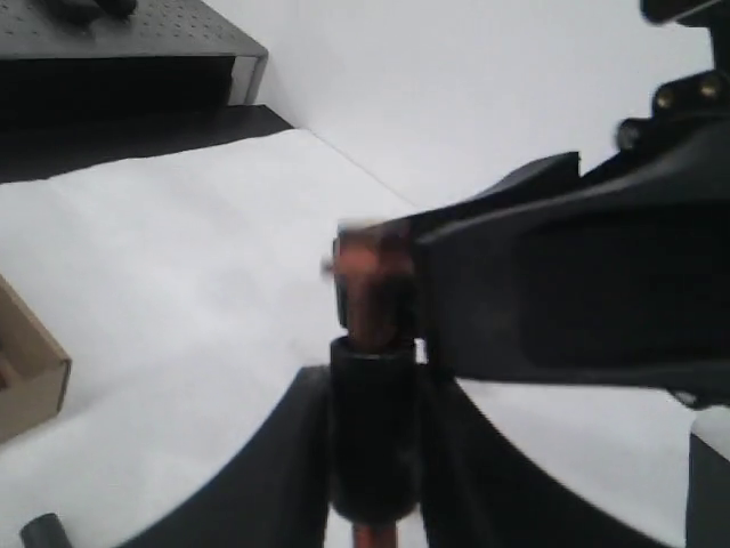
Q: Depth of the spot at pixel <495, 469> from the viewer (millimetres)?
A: 77mm
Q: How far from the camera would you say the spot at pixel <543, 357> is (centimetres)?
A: 10cm
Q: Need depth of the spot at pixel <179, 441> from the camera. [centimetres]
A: 35cm
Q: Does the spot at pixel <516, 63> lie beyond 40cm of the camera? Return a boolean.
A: true
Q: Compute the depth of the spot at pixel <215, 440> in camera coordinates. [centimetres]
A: 37cm
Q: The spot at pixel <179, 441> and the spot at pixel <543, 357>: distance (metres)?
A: 0.31m
